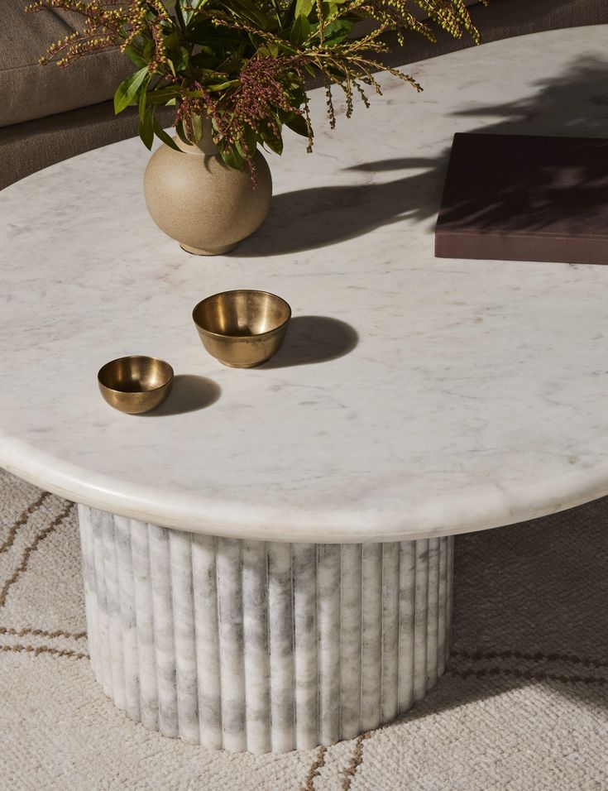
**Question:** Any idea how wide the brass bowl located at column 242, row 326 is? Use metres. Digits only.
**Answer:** 0.1

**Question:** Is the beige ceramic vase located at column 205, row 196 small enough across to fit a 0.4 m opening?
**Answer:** Yes

